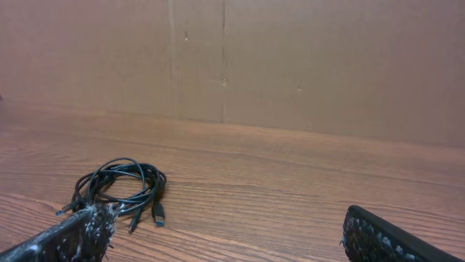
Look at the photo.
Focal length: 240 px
Query: How far from the camera would you say the small plug at (157, 208) is? Reply in plain English.
Result: The range from the camera to the small plug at (157, 208) is 35 cm.
Query: Is the small plug at (157, 208) sitting left or right of the fingertips? Reply in plain English.
Result: For alignment with the small plug at (157, 208), the direction of travel is left.
